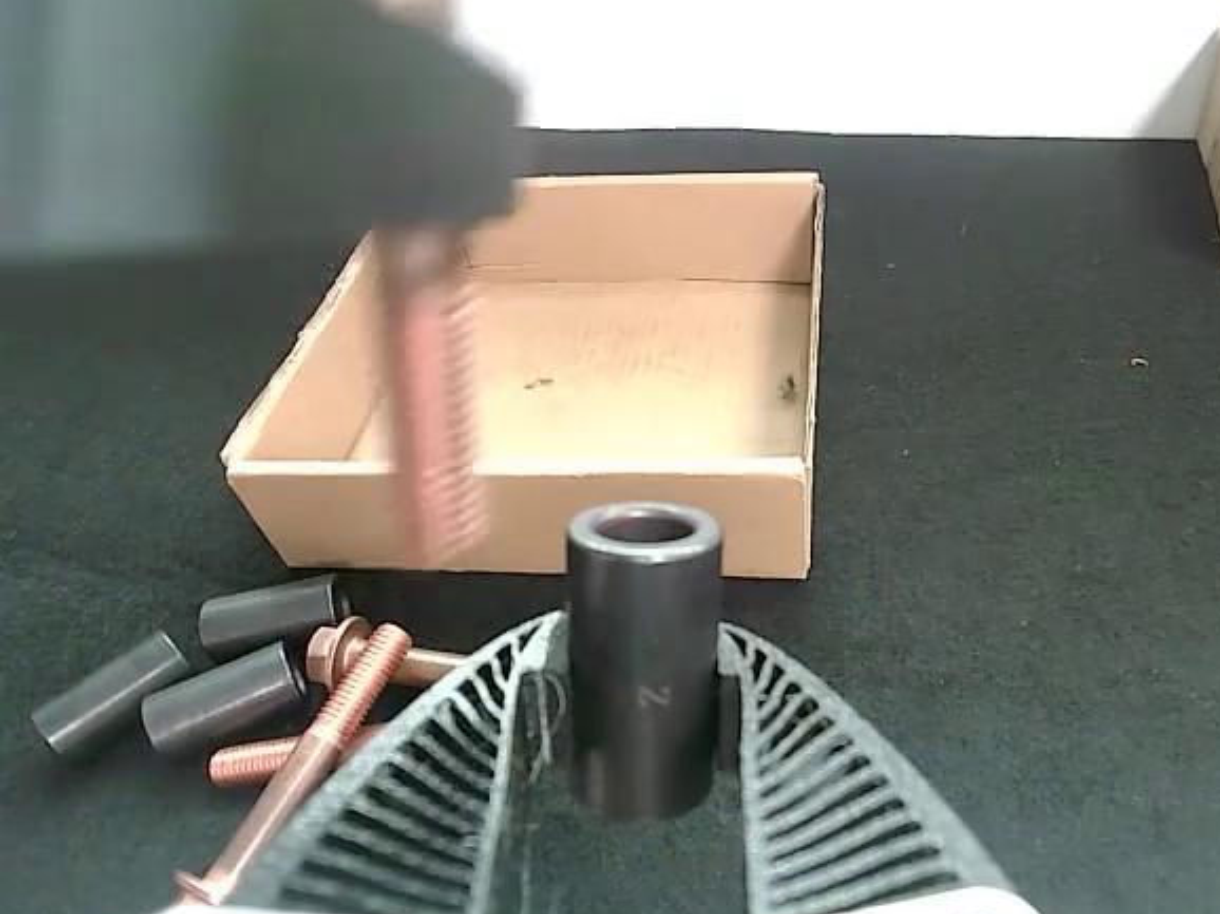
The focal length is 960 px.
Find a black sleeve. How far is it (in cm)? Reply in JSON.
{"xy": [640, 653], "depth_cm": 11.4}
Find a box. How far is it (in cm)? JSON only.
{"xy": [528, 490], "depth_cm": 25.3}
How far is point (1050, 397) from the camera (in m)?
0.311
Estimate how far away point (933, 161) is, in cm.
43.7
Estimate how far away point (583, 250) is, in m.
0.382
